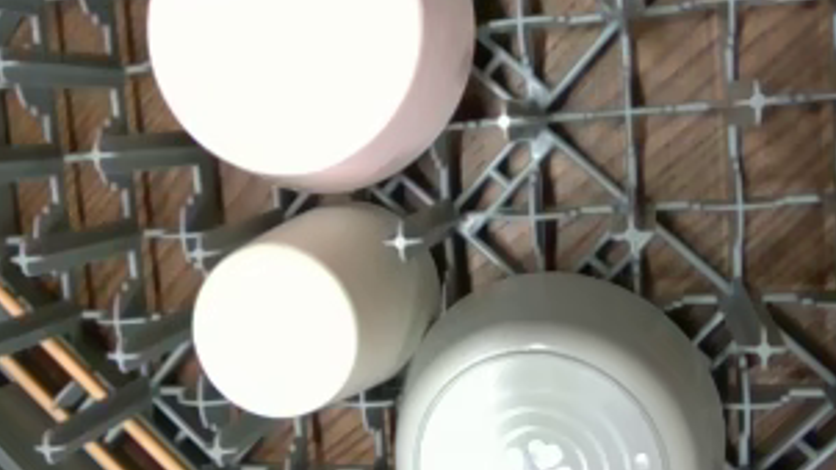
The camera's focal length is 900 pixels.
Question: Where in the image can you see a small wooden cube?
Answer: No small wooden cube visible

